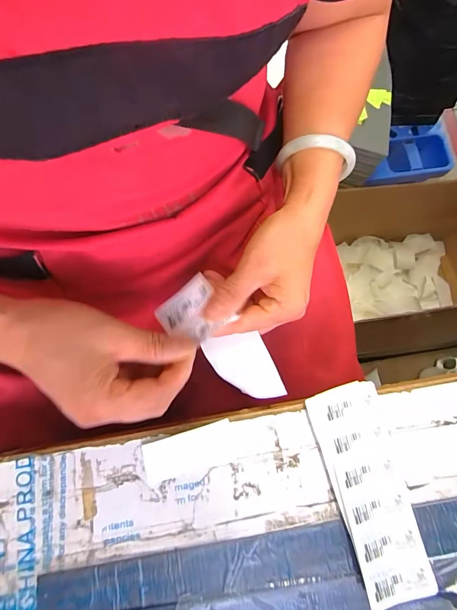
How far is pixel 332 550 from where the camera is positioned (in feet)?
0.907

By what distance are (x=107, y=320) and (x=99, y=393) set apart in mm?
48

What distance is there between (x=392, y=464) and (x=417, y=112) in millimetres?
1124

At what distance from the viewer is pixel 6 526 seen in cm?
27.6

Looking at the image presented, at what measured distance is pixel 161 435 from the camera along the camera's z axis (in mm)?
290

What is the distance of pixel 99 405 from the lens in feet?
0.687

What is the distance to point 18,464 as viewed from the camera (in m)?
0.283

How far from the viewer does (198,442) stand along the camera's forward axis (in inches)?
11.42

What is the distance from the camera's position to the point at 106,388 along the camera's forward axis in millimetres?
212

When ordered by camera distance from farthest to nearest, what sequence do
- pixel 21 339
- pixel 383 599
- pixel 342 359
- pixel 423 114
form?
1. pixel 423 114
2. pixel 342 359
3. pixel 383 599
4. pixel 21 339

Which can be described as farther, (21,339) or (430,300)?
(430,300)

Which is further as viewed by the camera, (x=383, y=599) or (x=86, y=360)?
(x=383, y=599)

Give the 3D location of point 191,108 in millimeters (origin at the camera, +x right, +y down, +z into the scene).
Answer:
(-23, -123, 202)

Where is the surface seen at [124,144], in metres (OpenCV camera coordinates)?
(-0.066, -0.101, 0.203)

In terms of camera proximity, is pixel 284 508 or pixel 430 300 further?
pixel 430 300

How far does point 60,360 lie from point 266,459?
186mm

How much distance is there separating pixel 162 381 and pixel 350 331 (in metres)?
0.235

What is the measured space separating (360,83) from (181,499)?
1.282 feet

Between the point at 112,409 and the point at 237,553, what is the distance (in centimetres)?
16.7

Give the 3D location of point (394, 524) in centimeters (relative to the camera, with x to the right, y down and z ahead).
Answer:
(13.0, 17.1, 26.9)

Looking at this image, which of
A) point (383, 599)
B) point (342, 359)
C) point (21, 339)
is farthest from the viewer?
point (342, 359)

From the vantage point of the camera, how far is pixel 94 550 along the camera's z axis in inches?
10.83

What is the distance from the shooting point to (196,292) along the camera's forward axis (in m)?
0.272
